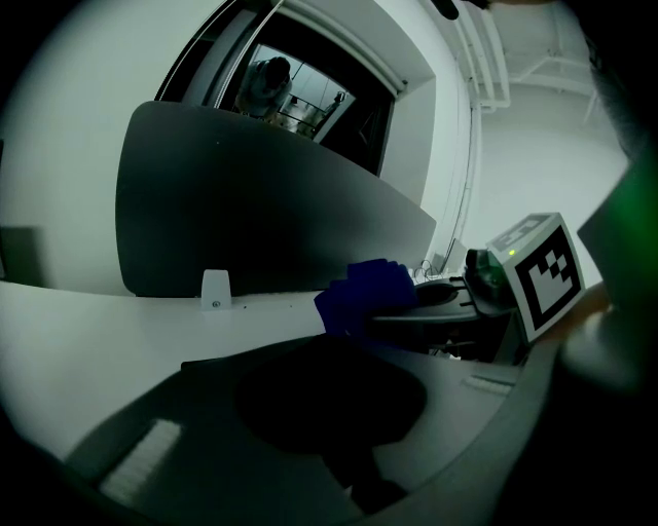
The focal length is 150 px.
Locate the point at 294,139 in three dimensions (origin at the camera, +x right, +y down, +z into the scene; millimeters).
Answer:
(-45, -166, 175)

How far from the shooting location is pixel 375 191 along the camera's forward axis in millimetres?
294

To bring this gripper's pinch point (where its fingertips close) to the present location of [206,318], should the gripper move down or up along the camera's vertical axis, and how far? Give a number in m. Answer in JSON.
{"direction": "down", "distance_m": 0.023}

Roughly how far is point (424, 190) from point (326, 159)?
537mm

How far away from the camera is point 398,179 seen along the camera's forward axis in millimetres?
632

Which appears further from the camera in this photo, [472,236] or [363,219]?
[472,236]

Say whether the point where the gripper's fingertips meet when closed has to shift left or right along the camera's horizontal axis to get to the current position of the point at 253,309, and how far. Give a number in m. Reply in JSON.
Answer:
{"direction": "left", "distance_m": 0.122}

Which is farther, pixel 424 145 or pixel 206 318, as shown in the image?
pixel 424 145

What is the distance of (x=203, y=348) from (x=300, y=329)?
0.423ft

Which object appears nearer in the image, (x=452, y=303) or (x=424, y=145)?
(x=452, y=303)

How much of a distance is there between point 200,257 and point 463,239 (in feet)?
5.764

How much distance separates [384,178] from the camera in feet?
2.266

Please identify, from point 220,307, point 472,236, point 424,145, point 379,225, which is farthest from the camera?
point 472,236

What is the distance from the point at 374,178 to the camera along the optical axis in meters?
0.278

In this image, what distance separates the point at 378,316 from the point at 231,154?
23.6 cm

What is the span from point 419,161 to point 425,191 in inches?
5.41

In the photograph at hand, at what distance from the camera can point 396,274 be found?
0.468ft

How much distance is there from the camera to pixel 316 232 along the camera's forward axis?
9.97 inches

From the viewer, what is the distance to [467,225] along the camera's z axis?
1140mm

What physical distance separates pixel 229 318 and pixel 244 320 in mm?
20

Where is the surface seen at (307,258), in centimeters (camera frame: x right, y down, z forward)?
(-3.4, -0.7, 26.4)

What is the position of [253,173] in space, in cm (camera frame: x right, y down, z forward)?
(-9.2, -11.0, 16.6)

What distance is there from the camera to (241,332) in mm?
175

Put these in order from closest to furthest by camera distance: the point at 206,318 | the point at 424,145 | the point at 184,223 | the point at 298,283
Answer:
the point at 184,223 → the point at 206,318 → the point at 298,283 → the point at 424,145

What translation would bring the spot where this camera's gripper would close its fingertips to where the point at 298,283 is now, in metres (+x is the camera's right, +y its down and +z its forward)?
(-0.060, -0.016, 0.164)

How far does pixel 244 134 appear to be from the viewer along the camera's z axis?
0.140m

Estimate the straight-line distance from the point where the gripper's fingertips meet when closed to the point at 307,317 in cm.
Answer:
14.4
